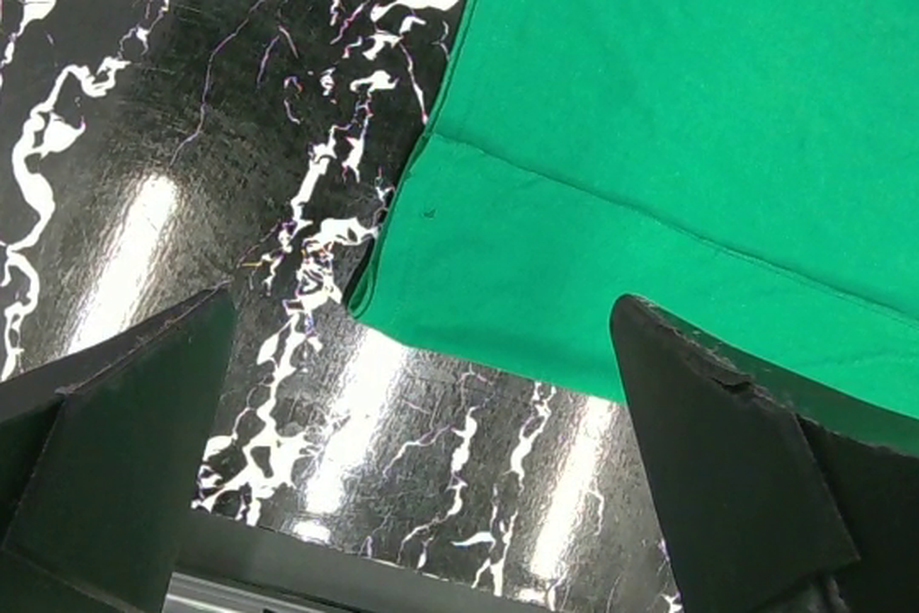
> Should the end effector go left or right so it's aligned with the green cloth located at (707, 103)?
Right.
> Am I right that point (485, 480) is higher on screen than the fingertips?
No.
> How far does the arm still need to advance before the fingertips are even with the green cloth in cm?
Around 22.0 centimeters.
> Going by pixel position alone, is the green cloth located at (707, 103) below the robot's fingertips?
No.
